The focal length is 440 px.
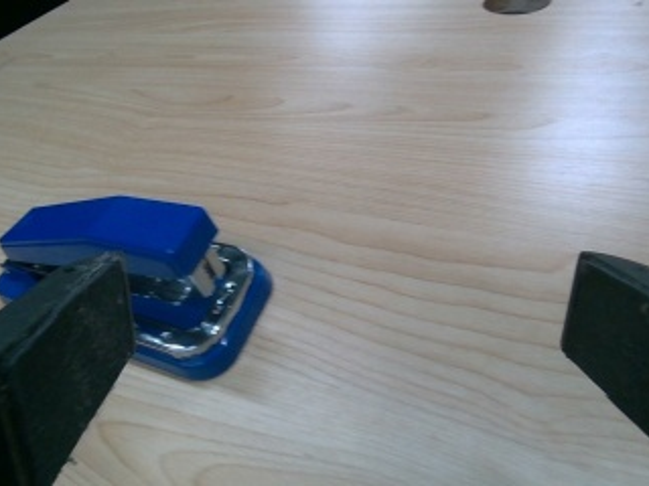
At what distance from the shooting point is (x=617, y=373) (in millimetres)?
79

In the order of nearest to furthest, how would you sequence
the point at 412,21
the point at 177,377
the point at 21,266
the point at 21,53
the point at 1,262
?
the point at 177,377
the point at 21,266
the point at 1,262
the point at 412,21
the point at 21,53

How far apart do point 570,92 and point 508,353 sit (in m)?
0.179

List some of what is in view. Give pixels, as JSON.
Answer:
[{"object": "stapler", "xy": [134, 278]}]

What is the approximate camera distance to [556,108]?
25.0 cm

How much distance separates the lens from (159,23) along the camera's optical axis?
453 mm

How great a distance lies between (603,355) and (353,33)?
1.111ft

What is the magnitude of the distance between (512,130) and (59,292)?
0.235m

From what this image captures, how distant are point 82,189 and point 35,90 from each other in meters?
0.191

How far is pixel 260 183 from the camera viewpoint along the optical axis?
24.6 centimetres

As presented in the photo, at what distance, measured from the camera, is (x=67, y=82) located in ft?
1.266

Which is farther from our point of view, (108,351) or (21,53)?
(21,53)

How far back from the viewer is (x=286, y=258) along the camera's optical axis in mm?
204

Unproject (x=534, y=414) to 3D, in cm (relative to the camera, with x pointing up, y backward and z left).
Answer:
(-5.5, -14.3, -6.7)

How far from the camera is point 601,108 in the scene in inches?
9.58

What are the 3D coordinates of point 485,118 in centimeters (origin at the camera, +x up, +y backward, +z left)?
(7.1, -25.3, -9.2)

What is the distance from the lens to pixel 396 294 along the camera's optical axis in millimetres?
182

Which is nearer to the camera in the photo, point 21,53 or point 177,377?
point 177,377
